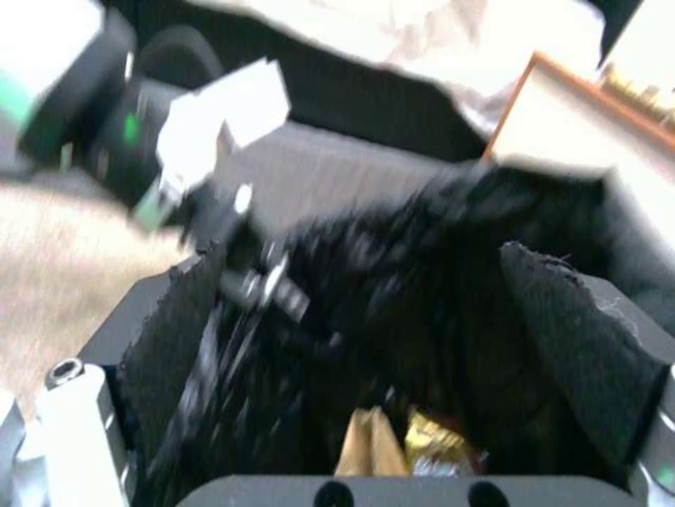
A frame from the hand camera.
Estimate how far from the lens pixel <644, 31> is. Round it. Don't use digits.
Answer: Seventy-eight centimetres.
Given pixel <192, 153> and pixel <472, 86>, return the one closer to the camera.
Answer: Pixel <192, 153>.
What's the depth to pixel <301, 33>? Round it. Don't use digits.
Answer: Fifty-five centimetres.
Pixel <239, 89> is how far from the camera? Round it. Don't use digits.
Answer: Twenty-two centimetres.
How far apart, point to point, are pixel <472, 86> and pixel <301, 33>? Round it. Don't use digits.
Answer: Thirty-seven centimetres.
How far does pixel <452, 79> lie from the point of view of this shot? Round it. Don't use digits.
Answer: Sixty-three centimetres.
What's the range from the camera to pixel <313, 110>? Round it. Don't use digits.
Answer: Sixty-six centimetres.
